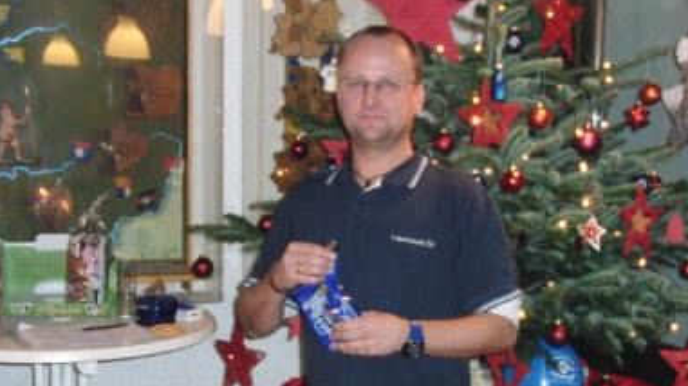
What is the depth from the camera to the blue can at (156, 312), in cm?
269.2
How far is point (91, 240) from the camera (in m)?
2.771
